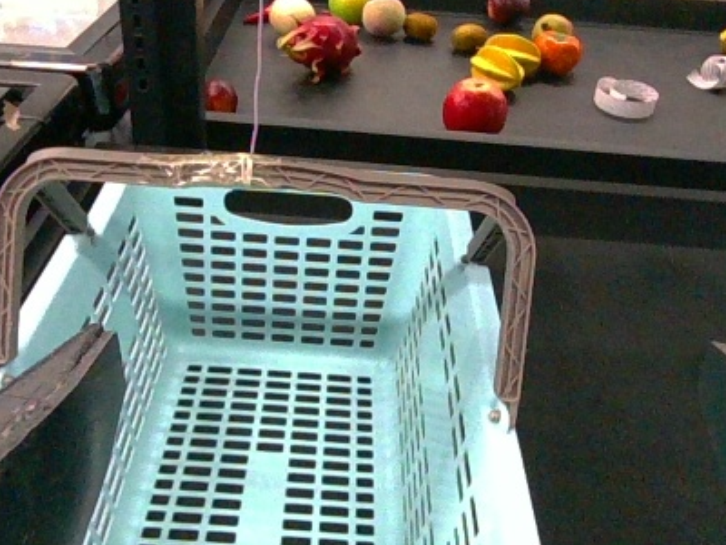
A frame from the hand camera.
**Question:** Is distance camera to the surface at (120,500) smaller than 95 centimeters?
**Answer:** Yes

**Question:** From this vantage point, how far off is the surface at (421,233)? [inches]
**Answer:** Somewhere near 24.4 inches.

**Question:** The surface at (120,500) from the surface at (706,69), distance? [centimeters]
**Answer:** 126.0 centimeters

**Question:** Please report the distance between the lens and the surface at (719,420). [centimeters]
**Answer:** Roughly 10.0 centimeters from the viewpoint.

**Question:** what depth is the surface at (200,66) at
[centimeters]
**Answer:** 85.5 centimeters.

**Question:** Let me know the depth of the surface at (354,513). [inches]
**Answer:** The camera is 22.6 inches from the surface at (354,513).

